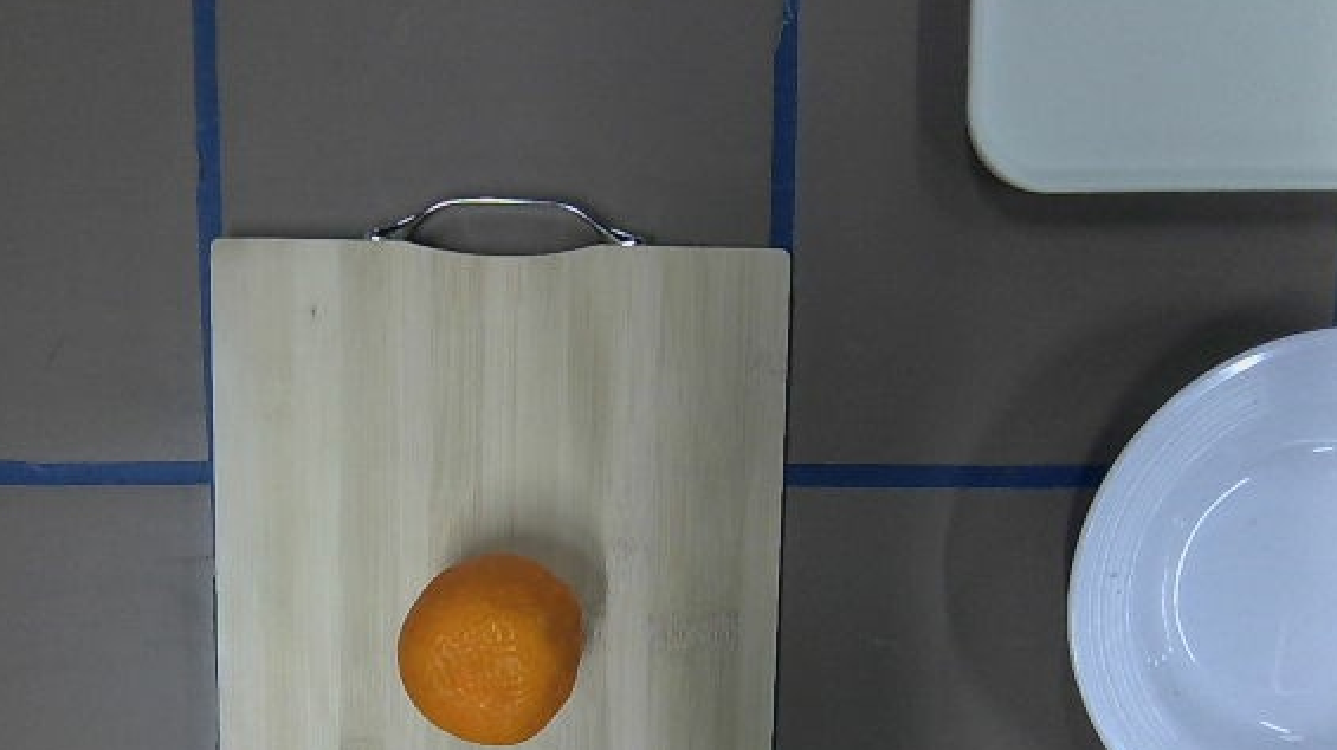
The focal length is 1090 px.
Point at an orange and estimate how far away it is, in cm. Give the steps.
Position in the image: (488, 649)
Edge pixels: (441, 726), (546, 569)
Size in pixels = √((546 − 441)² + (726 − 569)²) = 189 px
Real size ≈ 7.3 cm
Distance = focal length × real size / size in pixels = 1090 × 7.3 / 189 = 42.1 cm
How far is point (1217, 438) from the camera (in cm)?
44.9
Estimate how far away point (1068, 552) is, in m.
0.477
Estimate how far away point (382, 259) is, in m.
0.454
